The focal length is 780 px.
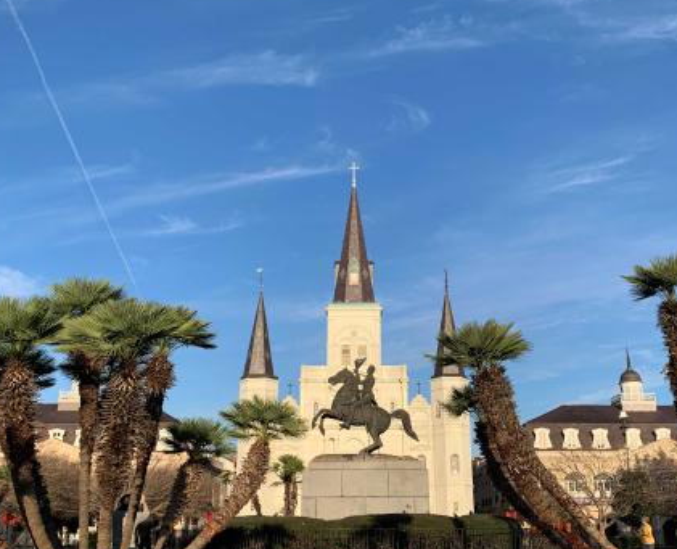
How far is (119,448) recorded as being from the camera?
38.7 feet

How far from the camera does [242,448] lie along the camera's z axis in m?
78.9

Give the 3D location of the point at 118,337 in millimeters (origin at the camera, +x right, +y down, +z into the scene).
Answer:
(-3354, 964, 11894)

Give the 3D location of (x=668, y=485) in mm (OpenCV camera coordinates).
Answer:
(25048, 16033, 57894)

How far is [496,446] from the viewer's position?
45.5ft

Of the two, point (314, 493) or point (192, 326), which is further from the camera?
point (314, 493)

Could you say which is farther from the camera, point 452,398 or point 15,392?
point 452,398

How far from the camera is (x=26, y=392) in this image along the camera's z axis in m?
12.3

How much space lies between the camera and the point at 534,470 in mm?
13486

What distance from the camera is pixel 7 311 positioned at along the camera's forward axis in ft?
39.3

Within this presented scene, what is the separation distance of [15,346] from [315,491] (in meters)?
17.8

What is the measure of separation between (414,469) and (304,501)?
428cm

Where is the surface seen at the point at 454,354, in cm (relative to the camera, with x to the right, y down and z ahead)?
(211, 147, 1402)

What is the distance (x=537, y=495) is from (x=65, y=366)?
848cm

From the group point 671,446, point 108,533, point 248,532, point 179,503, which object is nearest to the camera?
point 108,533

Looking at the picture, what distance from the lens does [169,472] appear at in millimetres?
60641

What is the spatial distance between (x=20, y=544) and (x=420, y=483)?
4001 cm

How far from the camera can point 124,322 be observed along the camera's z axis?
38.2ft

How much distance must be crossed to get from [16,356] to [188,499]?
4944 mm

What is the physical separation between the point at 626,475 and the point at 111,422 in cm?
5044

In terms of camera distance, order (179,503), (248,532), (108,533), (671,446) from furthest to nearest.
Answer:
(671,446), (248,532), (179,503), (108,533)

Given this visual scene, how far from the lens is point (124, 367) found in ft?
39.8

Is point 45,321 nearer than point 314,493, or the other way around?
point 45,321
